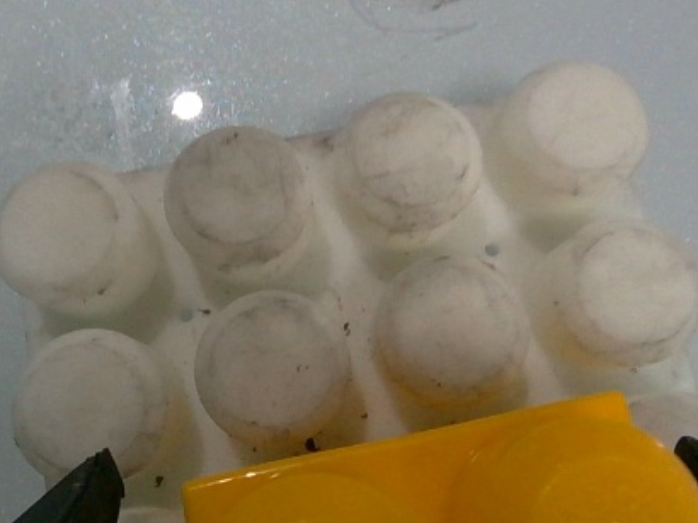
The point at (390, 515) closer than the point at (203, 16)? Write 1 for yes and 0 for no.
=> 1
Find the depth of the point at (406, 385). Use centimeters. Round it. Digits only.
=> 11
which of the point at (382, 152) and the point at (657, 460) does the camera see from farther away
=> point at (382, 152)
